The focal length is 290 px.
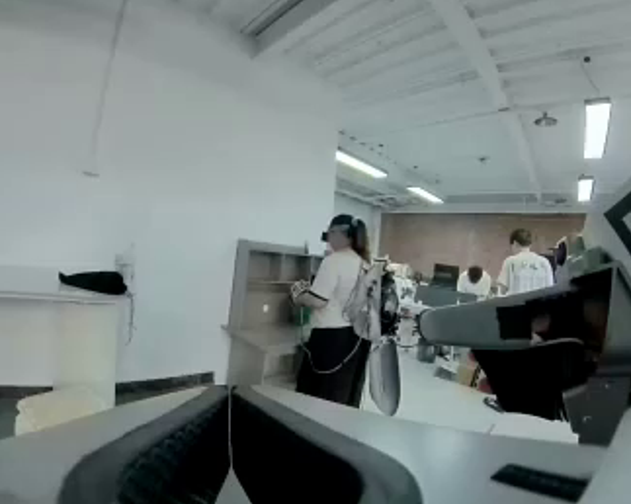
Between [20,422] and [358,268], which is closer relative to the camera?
[20,422]

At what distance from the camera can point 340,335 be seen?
157.4cm

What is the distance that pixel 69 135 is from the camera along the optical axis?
3.514 feet

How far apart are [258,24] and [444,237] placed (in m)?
4.821

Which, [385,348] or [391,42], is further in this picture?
[391,42]

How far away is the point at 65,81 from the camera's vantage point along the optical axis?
39.89 inches

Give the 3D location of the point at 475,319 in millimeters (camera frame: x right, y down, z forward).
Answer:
(95, 39, 173)

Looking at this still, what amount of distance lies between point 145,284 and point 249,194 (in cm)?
91.8

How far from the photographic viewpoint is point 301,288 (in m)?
1.790

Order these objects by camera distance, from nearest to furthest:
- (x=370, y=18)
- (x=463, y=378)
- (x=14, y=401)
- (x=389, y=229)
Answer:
1. (x=14, y=401)
2. (x=370, y=18)
3. (x=463, y=378)
4. (x=389, y=229)

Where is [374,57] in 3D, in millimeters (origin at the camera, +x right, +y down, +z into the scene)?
(544, -1529, 2183)

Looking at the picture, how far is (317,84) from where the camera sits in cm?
241.7

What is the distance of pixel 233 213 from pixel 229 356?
981 millimetres

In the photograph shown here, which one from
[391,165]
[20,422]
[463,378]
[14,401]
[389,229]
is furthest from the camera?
[389,229]

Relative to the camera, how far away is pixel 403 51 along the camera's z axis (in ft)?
6.815

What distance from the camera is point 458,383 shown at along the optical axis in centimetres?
313.6

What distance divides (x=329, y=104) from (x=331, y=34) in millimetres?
680

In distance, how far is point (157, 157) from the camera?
4.761 feet

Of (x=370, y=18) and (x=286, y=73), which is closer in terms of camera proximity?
(x=370, y=18)

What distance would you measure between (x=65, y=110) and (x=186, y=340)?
1.524 meters

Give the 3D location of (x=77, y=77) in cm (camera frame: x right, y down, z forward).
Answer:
(-117.9, -94.5, 105.7)

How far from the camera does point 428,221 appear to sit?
18.722 feet

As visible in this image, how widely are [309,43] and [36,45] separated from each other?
185.9cm
